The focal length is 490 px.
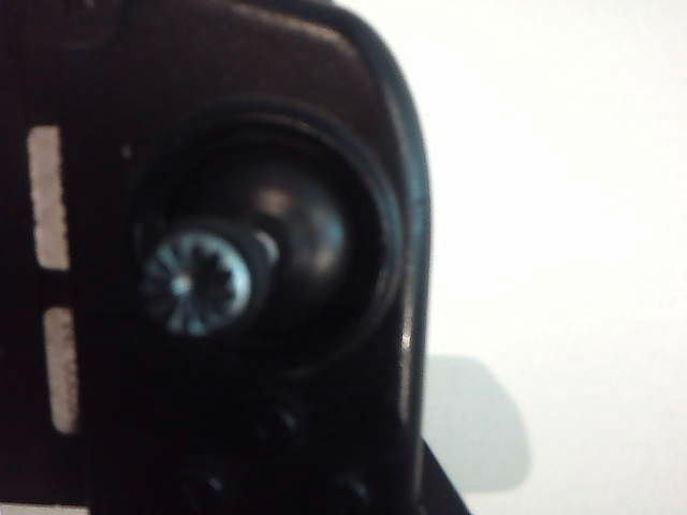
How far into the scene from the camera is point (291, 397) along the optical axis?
6.2 centimetres

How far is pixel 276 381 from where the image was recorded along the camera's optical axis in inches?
2.41

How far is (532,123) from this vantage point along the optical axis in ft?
0.317

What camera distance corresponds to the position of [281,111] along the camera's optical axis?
5.7 centimetres

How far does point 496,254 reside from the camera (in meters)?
0.104

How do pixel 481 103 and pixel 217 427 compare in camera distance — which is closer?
pixel 217 427

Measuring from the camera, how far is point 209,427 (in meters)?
0.063

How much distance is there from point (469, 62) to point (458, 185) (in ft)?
0.076

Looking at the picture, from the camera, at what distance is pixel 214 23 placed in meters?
0.056

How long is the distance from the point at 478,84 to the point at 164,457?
83 millimetres

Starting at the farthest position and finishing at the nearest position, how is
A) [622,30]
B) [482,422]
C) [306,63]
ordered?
[482,422], [622,30], [306,63]

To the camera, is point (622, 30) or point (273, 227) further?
point (622, 30)

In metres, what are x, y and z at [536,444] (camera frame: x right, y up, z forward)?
(0.045, -0.046, 0.118)

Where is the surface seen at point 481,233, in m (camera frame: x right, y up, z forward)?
(0.028, 0.005, 0.103)

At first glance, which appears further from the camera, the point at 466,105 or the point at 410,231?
the point at 466,105

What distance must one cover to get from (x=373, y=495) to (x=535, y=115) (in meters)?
0.075

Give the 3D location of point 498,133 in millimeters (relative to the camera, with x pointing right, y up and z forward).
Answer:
(30, 24, 97)

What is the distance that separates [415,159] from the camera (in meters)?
0.059

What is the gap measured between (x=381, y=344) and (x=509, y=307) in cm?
5.6

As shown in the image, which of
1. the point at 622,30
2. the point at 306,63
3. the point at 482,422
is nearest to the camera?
the point at 306,63

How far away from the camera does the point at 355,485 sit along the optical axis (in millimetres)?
64

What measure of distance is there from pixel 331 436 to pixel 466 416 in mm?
63

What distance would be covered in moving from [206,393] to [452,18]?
7.8 centimetres
